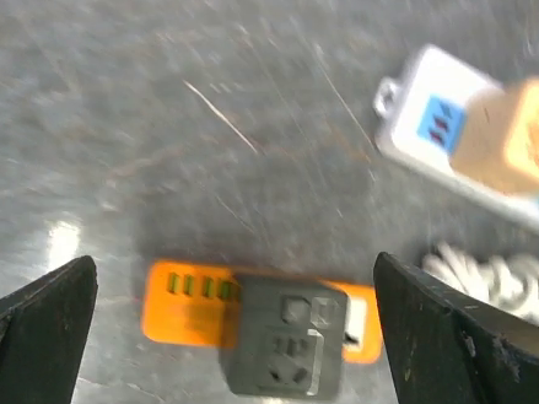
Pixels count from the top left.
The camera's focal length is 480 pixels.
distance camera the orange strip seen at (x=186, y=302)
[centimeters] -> 29.9 centimeters
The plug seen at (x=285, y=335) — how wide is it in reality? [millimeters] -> 55 millimeters
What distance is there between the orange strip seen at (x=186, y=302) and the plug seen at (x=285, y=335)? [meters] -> 0.077 meters
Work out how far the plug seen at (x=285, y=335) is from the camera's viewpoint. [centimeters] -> 24.7 centimeters
